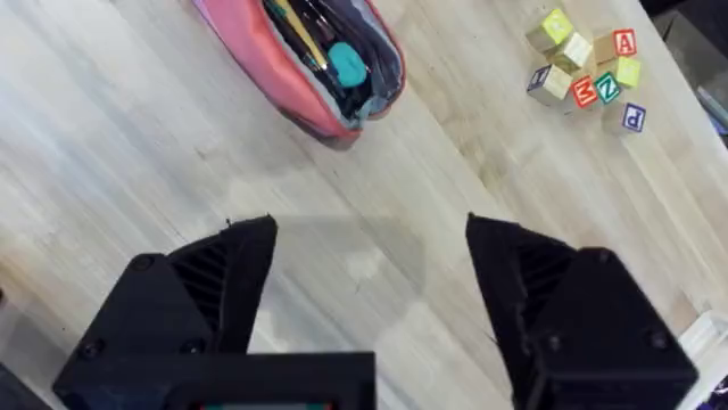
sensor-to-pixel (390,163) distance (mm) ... 440
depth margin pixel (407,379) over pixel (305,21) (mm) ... 73
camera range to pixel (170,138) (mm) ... 386
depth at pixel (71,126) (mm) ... 365
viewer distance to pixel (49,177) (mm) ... 361
